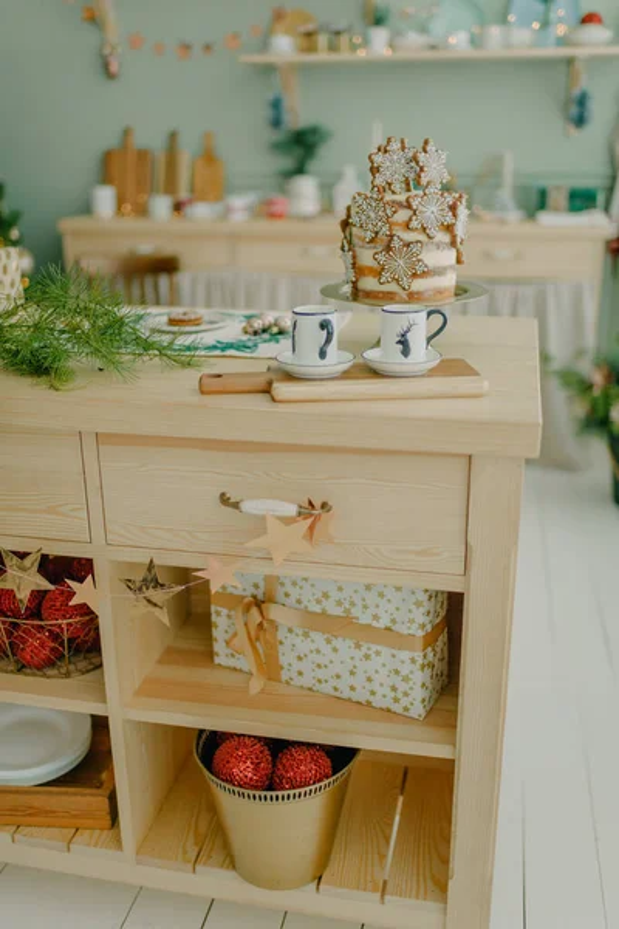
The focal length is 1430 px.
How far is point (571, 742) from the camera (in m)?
2.958
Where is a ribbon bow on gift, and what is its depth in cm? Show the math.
Location: (253, 640)
Edges: (246, 596), (259, 692)
Size in pixels = √((259 - 246)² + (692 - 596)²) = 97 px
Physical size ≈ 15.9 cm
Distance = focal length × physical size / size in pixels = 1430 × 15.9 / 97 = 234.4 cm
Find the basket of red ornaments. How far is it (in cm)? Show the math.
Location: (276, 804)
Edges: (231, 733), (314, 880)
Size in pixels = √((314 - 231)² + (880 - 733)²) = 169 px
Physical size ≈ 27.5 cm
Distance = focal length × physical size / size in pixels = 1430 × 27.5 / 169 = 232.7 cm
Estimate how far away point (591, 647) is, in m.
3.363
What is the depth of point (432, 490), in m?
2.077
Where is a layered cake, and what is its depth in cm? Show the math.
Location: (404, 228)
Edges: (395, 302), (426, 140)
Size in pixels = √((426 - 395)² + (302 - 140)²) = 165 px
Physical size ≈ 25.7 cm
Distance = focal length × physical size / size in pixels = 1430 × 25.7 / 165 = 222.7 cm
